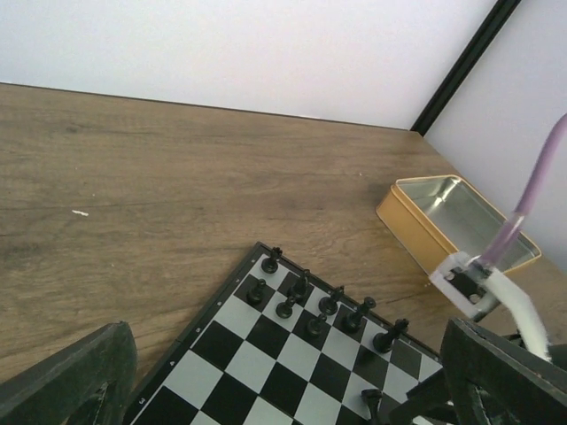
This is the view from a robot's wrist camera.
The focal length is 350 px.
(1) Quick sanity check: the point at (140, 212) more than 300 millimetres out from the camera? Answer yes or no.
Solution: Yes
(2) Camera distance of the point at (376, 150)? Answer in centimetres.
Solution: It's about 69.8 centimetres away.
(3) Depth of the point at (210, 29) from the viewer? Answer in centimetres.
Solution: That's 52.8 centimetres.
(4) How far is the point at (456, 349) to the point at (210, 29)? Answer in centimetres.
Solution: I'd say 56.8 centimetres.
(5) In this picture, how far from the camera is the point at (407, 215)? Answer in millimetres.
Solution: 484 millimetres or so.
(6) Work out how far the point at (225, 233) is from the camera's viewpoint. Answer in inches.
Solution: The camera is 15.5 inches from the point at (225, 233).
